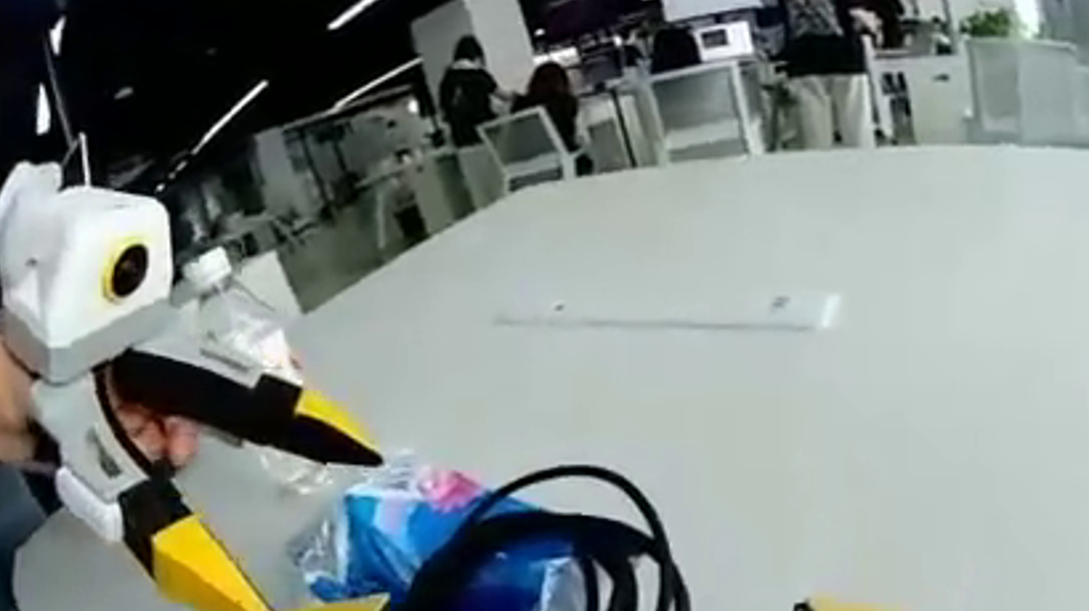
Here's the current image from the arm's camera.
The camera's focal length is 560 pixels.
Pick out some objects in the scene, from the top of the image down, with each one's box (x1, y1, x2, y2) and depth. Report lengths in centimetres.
1. green potted plant: [959, 5, 1020, 37]; 207.0 cm
2. white monitor: [693, 21, 754, 64]; 288.8 cm
3. white mesh chair: [648, 61, 765, 162]; 239.6 cm
4. white mesh chair: [478, 109, 574, 191]; 294.4 cm

